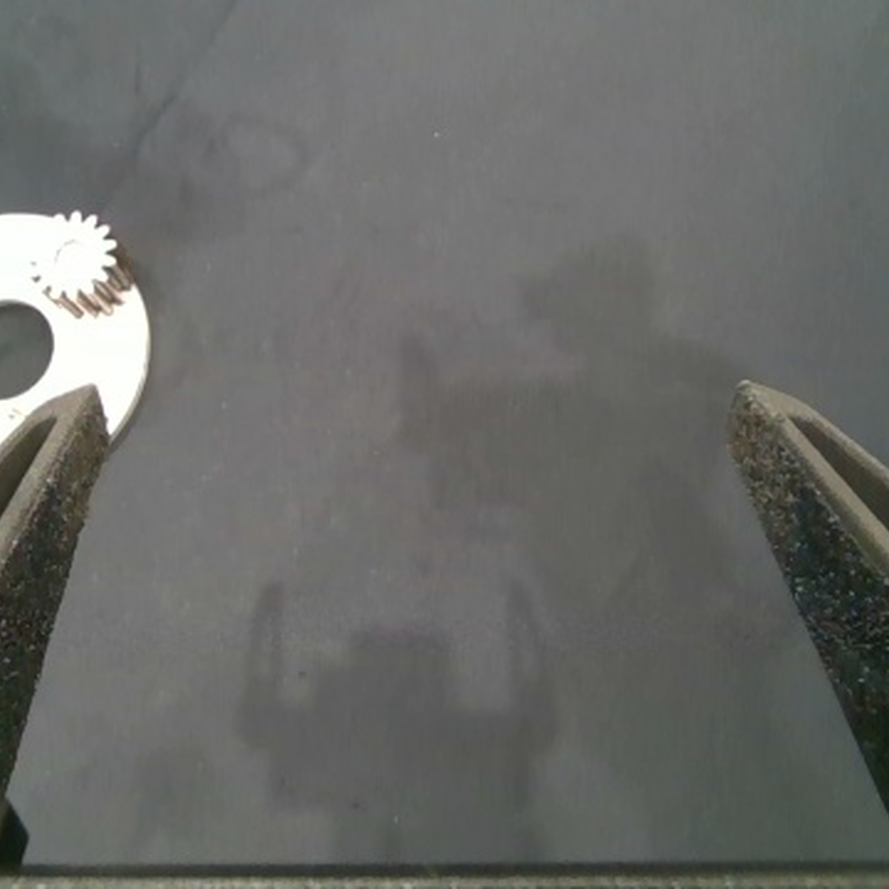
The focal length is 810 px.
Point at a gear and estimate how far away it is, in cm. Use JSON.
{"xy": [80, 275], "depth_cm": 37.6}
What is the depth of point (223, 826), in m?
0.337
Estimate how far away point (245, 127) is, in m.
0.403
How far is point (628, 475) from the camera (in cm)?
35.5
